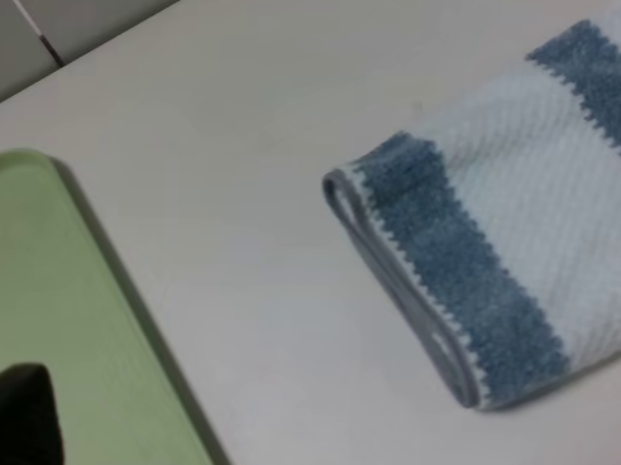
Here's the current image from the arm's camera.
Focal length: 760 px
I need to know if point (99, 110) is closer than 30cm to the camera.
no
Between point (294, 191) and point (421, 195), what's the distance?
The straight-line distance between point (294, 191) and point (421, 195) is 9.8cm.
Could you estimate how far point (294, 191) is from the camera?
The camera depth at point (294, 191) is 50.2cm.
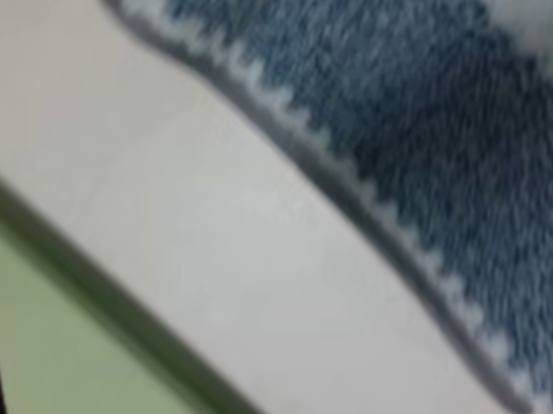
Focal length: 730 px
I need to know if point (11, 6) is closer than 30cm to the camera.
yes
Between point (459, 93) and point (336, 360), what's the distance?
The straight-line distance between point (459, 93) and point (336, 360) is 10.5cm.
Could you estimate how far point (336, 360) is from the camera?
The camera depth at point (336, 360) is 24.4cm.
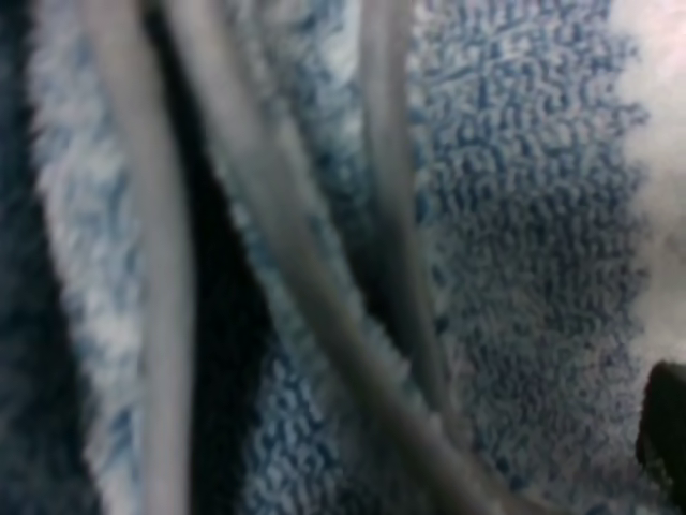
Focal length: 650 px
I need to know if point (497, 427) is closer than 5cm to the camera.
no
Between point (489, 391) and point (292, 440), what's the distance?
The straight-line distance between point (489, 391) and point (292, 440) is 2.6cm.
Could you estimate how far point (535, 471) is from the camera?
The camera depth at point (535, 471) is 8.6cm.
